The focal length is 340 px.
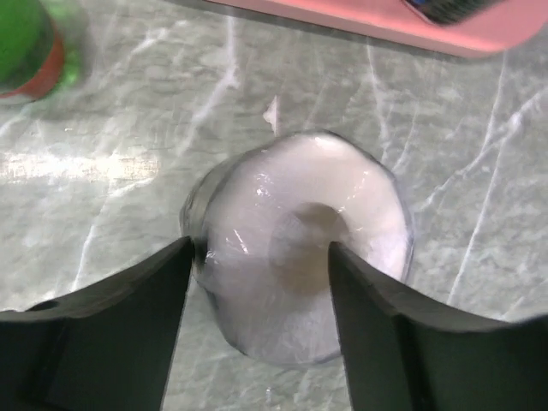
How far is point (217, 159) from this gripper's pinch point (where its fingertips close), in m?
0.10

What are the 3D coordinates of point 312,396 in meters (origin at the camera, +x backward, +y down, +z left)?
(-0.266, 0.151, -0.032)

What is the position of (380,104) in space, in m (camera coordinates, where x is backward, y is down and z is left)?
(-0.266, -0.082, -0.086)

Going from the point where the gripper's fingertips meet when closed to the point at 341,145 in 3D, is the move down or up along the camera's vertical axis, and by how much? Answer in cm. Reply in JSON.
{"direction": "up", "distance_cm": 4.4}

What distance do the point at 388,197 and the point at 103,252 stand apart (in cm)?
17.9

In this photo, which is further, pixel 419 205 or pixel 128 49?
pixel 419 205

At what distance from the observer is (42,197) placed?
0.21 metres

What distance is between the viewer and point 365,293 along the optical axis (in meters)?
0.09

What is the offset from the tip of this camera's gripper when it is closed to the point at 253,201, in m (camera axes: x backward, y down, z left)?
(0.018, -0.020, 0.002)

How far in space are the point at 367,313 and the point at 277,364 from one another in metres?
0.07

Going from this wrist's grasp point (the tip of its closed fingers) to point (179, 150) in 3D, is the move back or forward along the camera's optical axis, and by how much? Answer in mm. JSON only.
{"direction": "forward", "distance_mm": 77}

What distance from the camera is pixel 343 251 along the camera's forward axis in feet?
0.42

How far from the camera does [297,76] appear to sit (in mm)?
246

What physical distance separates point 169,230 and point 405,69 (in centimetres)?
22.4

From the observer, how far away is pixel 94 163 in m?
0.21

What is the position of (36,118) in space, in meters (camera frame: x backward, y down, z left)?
(-0.202, -0.054, 0.144)

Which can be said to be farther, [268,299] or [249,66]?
[249,66]

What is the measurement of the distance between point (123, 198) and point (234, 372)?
0.15 metres

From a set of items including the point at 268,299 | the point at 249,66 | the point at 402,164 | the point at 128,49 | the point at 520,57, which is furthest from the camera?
the point at 520,57

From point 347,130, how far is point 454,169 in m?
0.11

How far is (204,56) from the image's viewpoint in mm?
227

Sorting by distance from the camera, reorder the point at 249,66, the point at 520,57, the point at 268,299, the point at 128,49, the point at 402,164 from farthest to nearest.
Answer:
the point at 520,57 > the point at 402,164 > the point at 249,66 > the point at 128,49 > the point at 268,299

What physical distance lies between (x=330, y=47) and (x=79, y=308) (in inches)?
9.64

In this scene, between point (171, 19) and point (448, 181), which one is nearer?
point (171, 19)

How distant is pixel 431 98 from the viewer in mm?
279

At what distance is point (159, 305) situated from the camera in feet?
0.35

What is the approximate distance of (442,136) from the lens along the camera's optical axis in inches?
11.21
